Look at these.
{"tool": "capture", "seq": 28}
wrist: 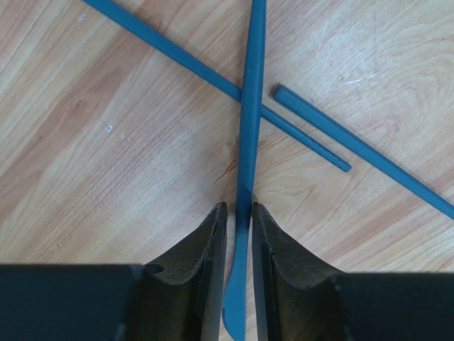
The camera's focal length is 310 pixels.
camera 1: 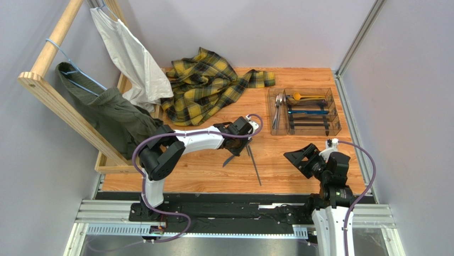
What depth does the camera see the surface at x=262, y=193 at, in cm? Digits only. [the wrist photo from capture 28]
14.9

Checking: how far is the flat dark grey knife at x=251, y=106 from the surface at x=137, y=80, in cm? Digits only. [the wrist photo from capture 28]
4.9

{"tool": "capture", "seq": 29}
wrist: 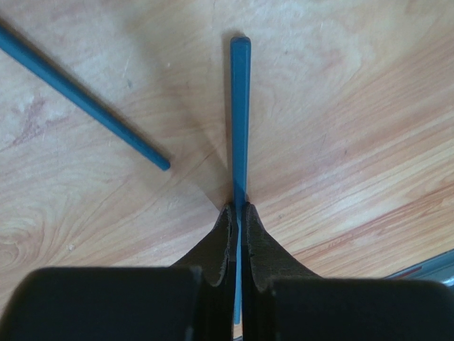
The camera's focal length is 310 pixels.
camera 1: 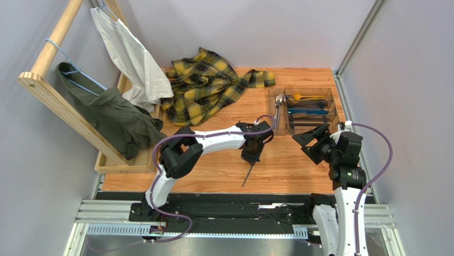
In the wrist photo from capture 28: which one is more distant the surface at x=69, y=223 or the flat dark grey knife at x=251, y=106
surface at x=69, y=223

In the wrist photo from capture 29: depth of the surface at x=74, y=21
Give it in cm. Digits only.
9.6

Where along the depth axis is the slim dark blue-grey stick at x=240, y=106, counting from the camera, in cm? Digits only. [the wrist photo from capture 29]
11.6

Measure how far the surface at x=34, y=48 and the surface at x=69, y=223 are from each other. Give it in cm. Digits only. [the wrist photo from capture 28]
8.3

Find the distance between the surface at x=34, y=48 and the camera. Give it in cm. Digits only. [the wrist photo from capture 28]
12.9

